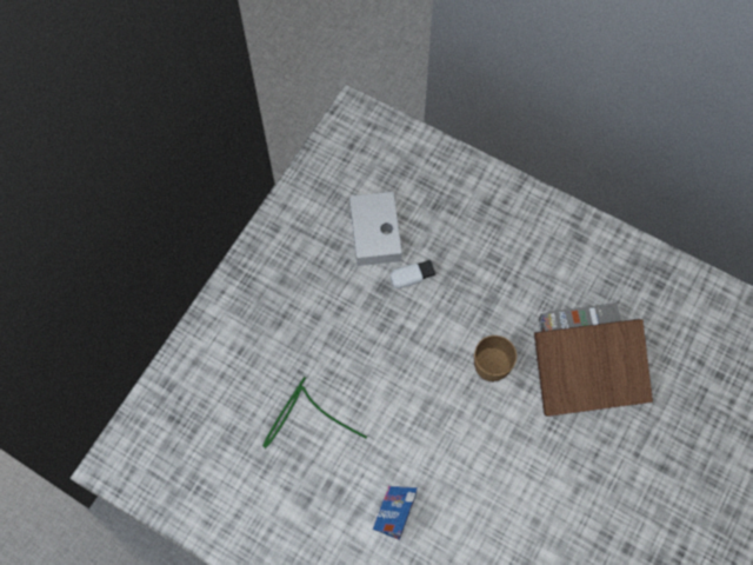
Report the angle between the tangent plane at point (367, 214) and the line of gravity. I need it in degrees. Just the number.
90
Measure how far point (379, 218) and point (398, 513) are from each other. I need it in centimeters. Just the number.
35.3
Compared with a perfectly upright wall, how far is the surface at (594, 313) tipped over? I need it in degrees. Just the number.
90
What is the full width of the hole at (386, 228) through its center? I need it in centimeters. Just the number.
1.6
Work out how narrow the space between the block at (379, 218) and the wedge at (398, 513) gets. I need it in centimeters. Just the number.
26.7
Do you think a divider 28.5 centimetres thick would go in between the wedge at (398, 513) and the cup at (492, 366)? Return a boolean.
False
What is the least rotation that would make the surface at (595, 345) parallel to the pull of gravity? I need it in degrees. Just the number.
67
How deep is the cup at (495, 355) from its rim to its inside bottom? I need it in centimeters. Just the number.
3.4
